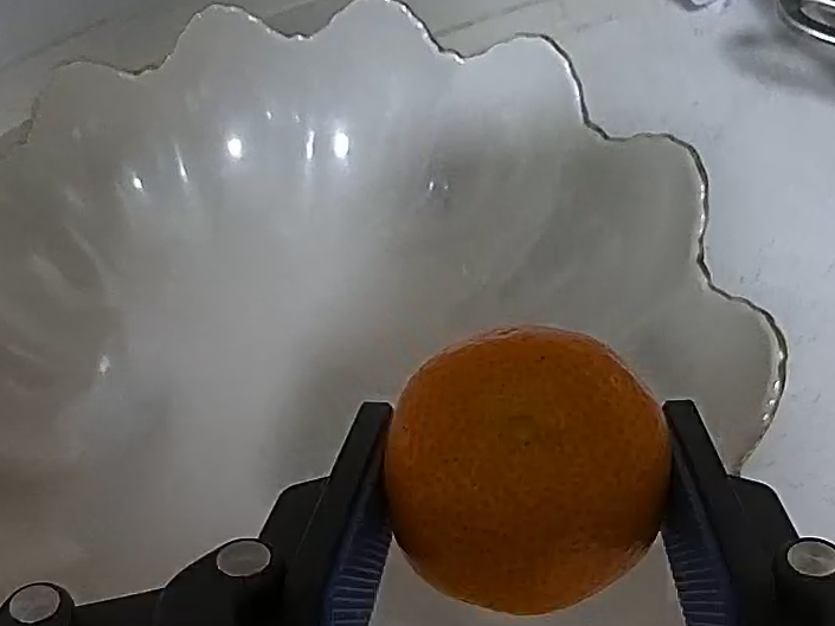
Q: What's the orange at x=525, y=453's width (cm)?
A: 3.9 cm
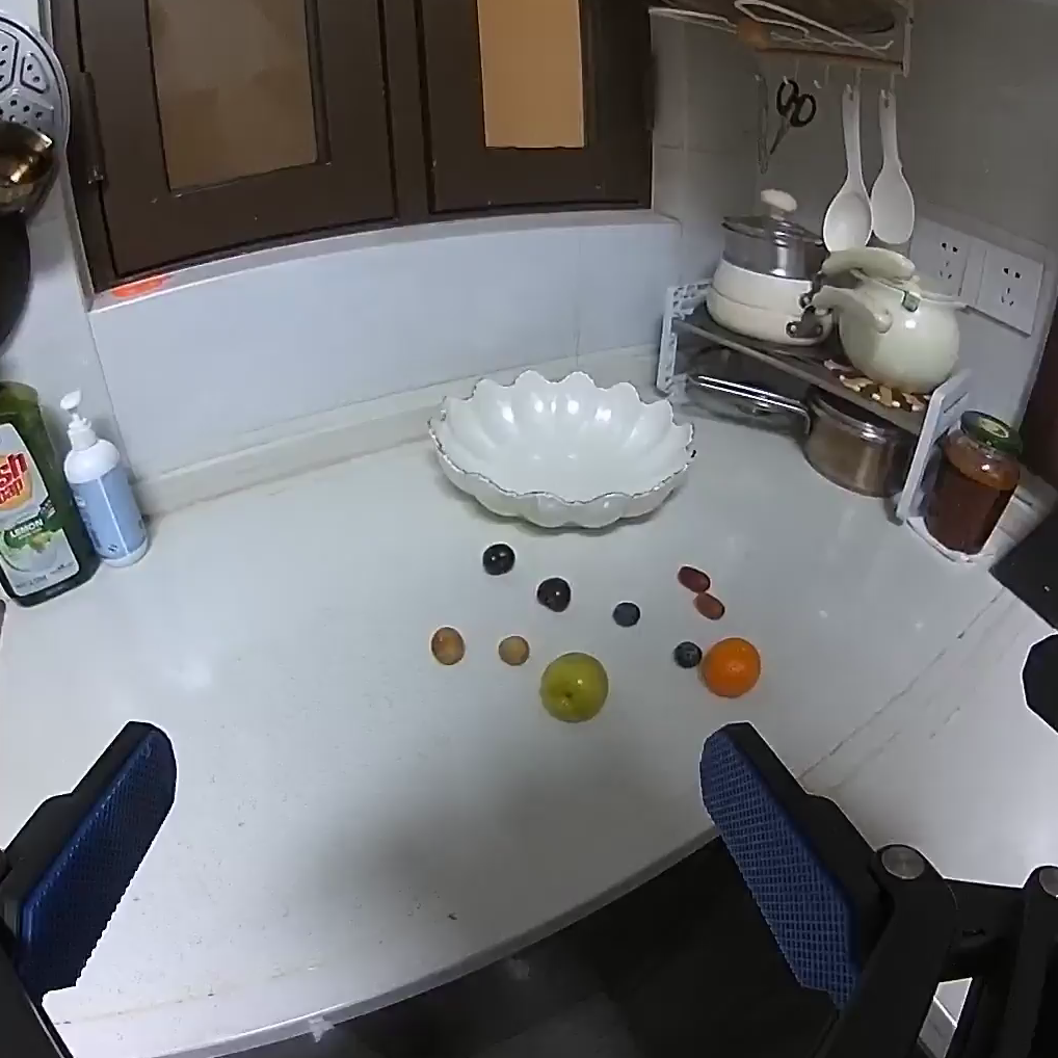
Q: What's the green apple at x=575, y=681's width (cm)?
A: 4.7 cm
